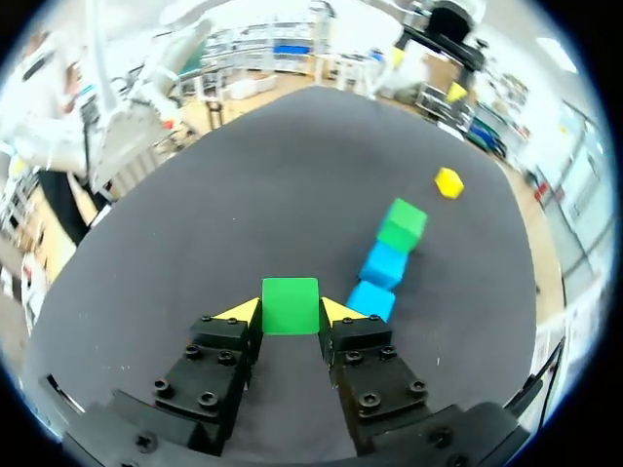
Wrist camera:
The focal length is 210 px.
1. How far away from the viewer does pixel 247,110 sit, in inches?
85.0 inches.
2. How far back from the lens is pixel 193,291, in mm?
158 millimetres.
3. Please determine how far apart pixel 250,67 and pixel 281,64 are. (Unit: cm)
85.3 centimetres.
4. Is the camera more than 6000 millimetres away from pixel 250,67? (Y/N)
N.
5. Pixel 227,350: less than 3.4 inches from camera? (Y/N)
Y.
